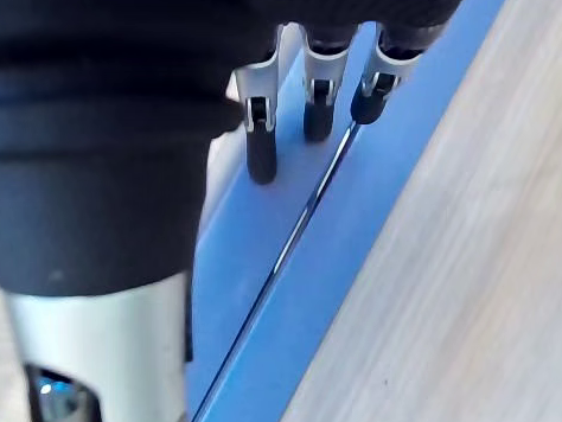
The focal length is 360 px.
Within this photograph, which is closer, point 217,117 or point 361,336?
point 217,117

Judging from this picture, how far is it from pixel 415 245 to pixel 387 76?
9.7 cm

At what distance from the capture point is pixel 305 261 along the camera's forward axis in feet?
0.634

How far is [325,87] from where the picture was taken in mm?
150

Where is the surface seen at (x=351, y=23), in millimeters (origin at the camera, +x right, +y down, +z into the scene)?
(14, -37, 70)

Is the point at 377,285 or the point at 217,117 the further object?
the point at 377,285

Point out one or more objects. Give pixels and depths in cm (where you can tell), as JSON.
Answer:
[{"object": "wooden shelf", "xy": [513, 263]}, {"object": "blue folder", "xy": [371, 179], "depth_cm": 19.9}]

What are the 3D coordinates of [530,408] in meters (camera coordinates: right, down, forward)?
(0.085, 0.068, 0.126)

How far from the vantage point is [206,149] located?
0.063 metres

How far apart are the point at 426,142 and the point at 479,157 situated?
30mm

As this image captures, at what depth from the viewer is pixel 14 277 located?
6.0 centimetres

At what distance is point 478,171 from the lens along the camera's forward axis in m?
0.185

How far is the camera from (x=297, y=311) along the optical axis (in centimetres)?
19.7

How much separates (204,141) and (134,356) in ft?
0.131

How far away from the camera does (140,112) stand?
0.050 meters

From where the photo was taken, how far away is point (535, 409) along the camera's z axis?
125mm

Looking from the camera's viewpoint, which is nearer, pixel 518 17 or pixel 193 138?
pixel 193 138
